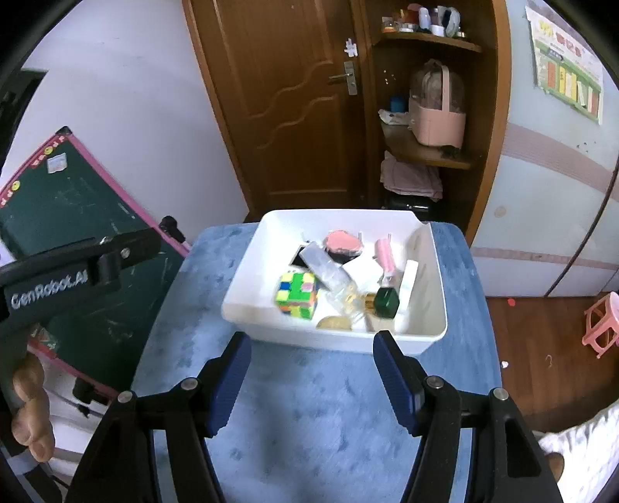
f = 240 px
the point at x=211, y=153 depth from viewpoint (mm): 1094
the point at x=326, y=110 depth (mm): 1000
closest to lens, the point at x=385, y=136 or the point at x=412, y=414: point at x=412, y=414
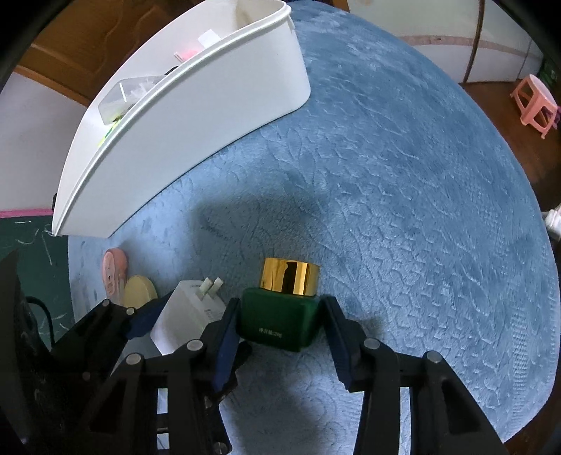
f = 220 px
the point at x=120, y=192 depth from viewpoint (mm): 140
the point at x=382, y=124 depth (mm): 115
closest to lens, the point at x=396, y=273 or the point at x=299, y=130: point at x=396, y=273
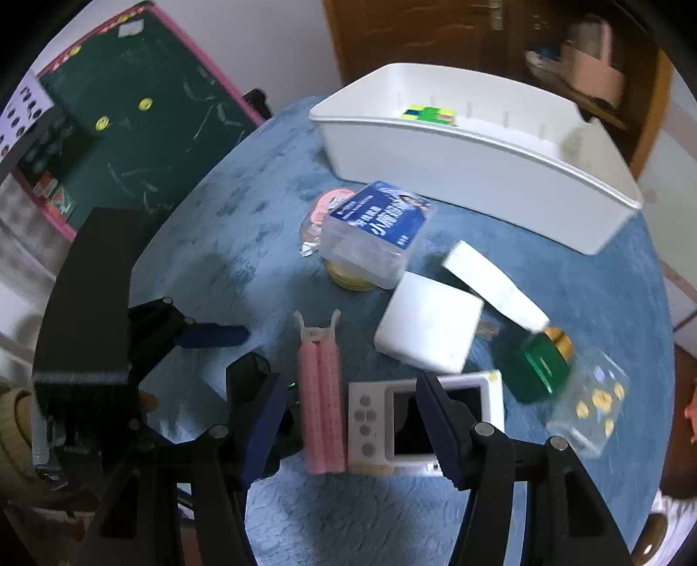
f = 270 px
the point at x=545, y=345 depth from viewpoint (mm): 120
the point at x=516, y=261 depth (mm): 183
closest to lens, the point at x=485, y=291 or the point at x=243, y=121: point at x=485, y=291
